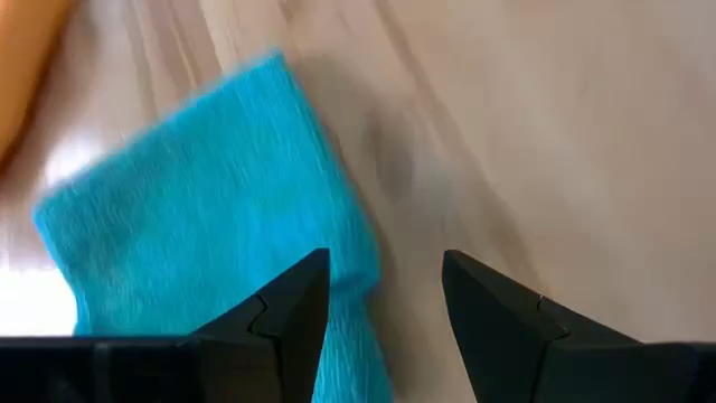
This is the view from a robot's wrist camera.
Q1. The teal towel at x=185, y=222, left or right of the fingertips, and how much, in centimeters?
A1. Left 9.2 centimeters

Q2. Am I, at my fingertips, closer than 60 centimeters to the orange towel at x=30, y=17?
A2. Yes

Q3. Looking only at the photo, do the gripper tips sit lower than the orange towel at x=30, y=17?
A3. Yes

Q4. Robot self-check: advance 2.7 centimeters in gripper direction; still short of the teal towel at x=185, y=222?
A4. Yes

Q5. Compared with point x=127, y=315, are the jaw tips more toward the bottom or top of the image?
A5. Top

